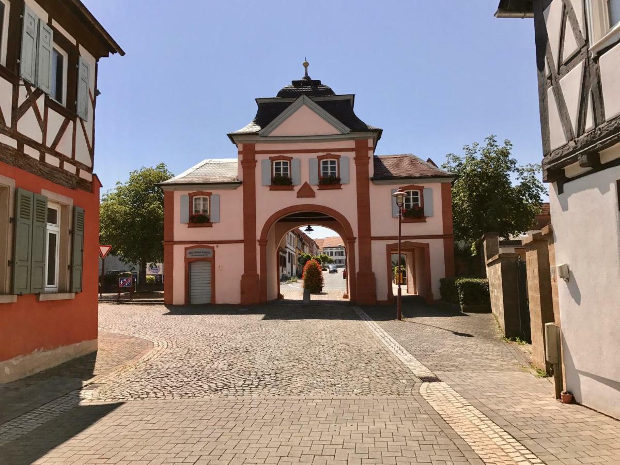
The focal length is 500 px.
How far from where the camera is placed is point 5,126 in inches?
315

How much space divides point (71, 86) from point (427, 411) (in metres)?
9.06

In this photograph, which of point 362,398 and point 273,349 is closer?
point 362,398

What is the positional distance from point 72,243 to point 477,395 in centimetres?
785

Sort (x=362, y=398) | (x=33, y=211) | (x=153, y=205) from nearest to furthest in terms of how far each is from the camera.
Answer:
(x=362, y=398), (x=33, y=211), (x=153, y=205)

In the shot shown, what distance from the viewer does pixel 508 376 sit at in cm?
828

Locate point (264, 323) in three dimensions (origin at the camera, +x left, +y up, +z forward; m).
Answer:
(1.49, -2.96, 16.41)

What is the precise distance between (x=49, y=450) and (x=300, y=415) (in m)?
2.72

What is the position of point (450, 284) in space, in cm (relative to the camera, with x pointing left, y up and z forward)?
(-561, -210, 2011)

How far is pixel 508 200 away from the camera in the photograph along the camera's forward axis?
1092 inches

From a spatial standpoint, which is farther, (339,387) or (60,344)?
(60,344)

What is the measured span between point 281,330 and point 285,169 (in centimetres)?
1185

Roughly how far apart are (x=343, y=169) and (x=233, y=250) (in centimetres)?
665

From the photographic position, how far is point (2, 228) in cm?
795

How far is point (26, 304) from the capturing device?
8.41 m

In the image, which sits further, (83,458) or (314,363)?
(314,363)

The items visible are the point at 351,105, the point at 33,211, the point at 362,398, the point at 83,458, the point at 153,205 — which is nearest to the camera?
the point at 83,458

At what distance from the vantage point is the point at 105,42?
11.2 meters

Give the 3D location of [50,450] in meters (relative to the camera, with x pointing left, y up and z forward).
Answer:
(2.60, -2.19, 5.05)

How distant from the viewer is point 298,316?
1841 cm

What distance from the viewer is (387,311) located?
20.6m

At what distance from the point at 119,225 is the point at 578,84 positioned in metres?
32.3

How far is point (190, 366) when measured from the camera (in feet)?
30.8
